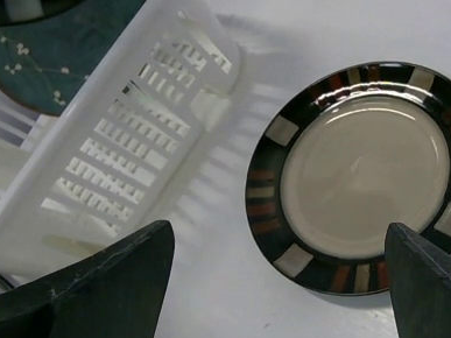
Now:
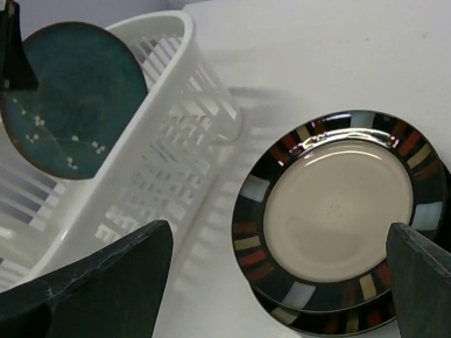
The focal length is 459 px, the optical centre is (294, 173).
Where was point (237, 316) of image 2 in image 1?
[237, 261]
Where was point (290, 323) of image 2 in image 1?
[295, 276]
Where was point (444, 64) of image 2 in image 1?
out of view
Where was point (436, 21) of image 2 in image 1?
out of view
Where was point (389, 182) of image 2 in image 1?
[413, 125]
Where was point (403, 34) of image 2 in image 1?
out of view
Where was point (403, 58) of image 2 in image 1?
out of view
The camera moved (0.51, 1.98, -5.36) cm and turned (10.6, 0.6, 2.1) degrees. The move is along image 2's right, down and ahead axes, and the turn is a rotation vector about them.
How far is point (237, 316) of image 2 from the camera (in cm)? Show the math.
Match in image 1: (237, 261)
Lens distortion: small
Without the rotation = (237, 261) rotated by (-10.6, -0.6, -2.1) degrees = (234, 356)
Disparity in y = 356 - 316 = 40 px
Pixels from centre = 356 - 173 = 183 px
Depth = (focal length * move down - pixels from centre * move ahead) / disparity = (459 * 1.98 - 183 * (-5.36)) / 40 = (908.82 - (-980.88)) / 40 = 1889.7 / 40 = 47.2 cm
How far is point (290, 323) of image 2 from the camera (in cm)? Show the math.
Match in image 1: (295, 276)
Lens distortion: small
Without the rotation = (295, 276) rotated by (-10.6, -0.6, -2.1) degrees = (296, 370)
Disparity in y = 370 - 323 = 47 px
Pixels from centre = 370 - 173 = 197 px
Depth = (focal length * move down - pixels from centre * move ahead) / disparity = (459 * 1.98 - 197 * (-5.36)) / 47 = (908.82 - (-1055.92)) / 47 = 1964.74 / 47 = 41.8 cm
